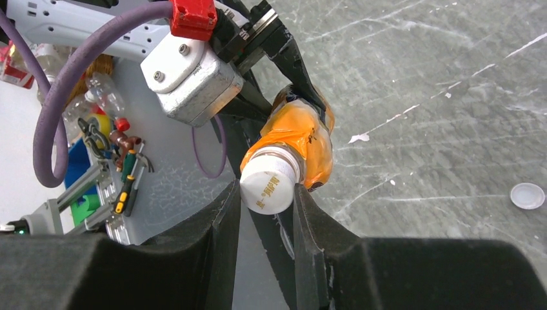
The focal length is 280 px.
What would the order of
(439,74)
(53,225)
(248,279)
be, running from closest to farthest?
(439,74), (248,279), (53,225)

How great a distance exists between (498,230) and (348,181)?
200mm

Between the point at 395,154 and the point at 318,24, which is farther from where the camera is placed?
the point at 318,24

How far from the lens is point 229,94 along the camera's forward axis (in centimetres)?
15.3

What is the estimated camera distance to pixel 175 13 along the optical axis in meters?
0.120

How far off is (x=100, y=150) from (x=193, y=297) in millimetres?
795

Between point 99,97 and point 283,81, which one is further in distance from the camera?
point 99,97

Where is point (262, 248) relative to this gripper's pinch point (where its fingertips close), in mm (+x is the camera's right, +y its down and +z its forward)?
(-24, 156, 366)

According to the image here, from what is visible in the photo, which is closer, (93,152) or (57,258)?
(57,258)

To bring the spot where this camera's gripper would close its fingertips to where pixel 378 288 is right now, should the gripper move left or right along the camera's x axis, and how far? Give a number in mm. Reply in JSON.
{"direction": "right", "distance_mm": 16}

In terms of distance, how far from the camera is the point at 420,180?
39.8 cm

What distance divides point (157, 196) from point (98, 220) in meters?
0.230

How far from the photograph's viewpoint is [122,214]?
0.724 metres

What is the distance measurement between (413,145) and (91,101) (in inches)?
30.76

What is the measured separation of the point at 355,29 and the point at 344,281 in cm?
48.4

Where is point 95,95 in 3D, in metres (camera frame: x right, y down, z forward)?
(-0.479, -0.153, 0.727)

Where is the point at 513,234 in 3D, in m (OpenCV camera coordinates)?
(0.292, 0.100, 0.344)

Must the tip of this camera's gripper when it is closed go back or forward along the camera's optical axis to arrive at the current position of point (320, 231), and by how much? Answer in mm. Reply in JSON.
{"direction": "back", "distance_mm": 67}

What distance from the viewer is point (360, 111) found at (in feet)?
1.453

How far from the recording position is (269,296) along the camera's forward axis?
19.83 inches

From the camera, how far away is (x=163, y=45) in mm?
149

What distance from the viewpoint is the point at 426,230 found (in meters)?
0.391

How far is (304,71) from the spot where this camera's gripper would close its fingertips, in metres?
0.130

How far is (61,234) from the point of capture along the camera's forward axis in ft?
2.674

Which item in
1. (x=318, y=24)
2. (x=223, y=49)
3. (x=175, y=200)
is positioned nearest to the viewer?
(x=223, y=49)

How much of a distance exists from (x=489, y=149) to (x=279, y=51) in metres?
0.328

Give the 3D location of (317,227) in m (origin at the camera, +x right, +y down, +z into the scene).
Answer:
(0.012, 0.023, 0.086)
